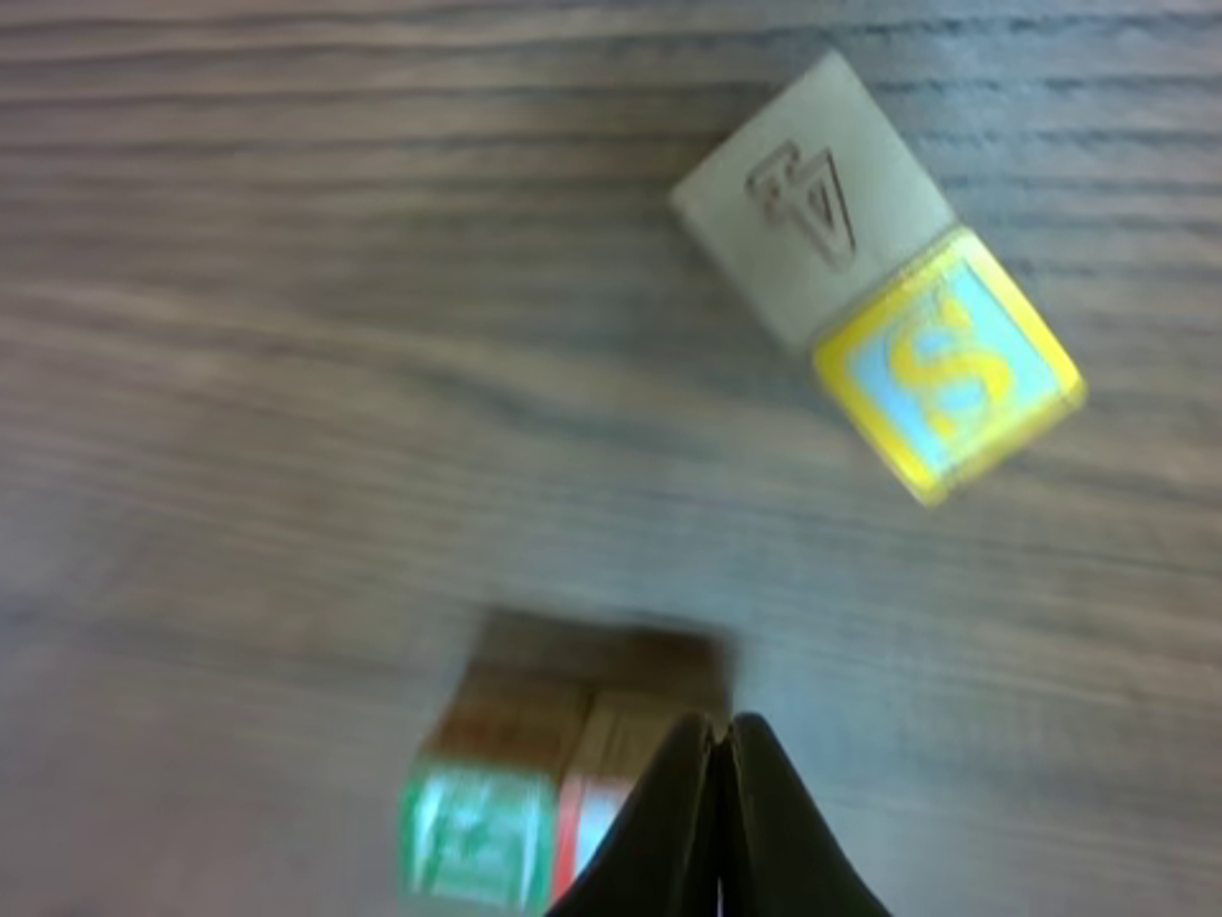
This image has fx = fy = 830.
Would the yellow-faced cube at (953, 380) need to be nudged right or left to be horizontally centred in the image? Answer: left
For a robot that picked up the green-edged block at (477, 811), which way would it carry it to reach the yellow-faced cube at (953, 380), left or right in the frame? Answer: right
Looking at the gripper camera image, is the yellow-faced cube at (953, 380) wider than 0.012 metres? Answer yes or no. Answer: yes
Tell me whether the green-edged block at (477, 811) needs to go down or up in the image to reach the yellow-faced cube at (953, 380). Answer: up
